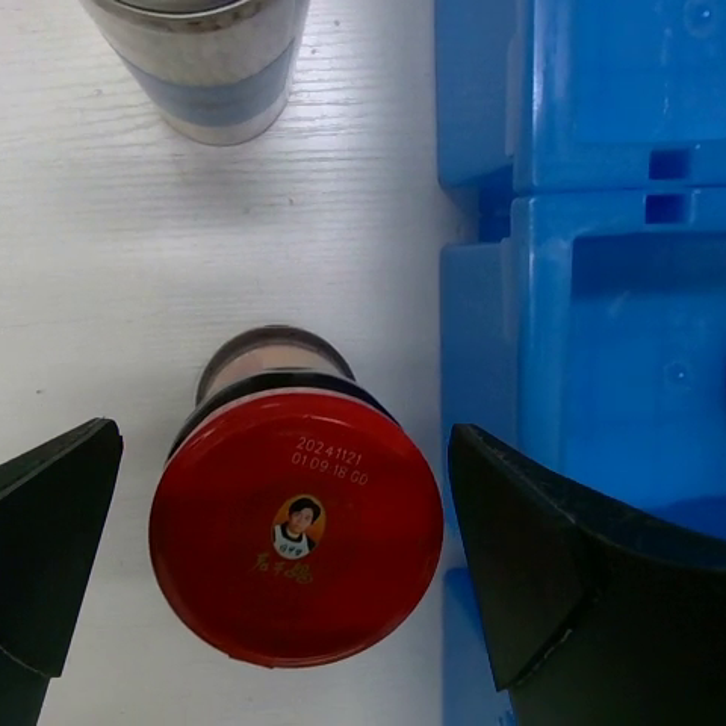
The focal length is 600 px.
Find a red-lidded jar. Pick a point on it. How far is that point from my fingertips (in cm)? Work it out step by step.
Where the fingertips would meet: at (280, 435), depth ≈ 14.9 cm
Red-lidded jar: at (298, 521), depth ≈ 12.9 cm
Forward = object depth − fingertip depth = 12.9 − 14.9 = -2.0 cm
Right of the fingertips ≈ 0.5 cm
Down from the fingertips ≈ 1.6 cm
Straight-line distance = √(forward² + right² + down²) = √((-2.0)² + 0.5² + 1.6²) = 2.6 cm
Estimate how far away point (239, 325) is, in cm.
25.4
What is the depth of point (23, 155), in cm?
23.5
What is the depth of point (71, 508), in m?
0.121
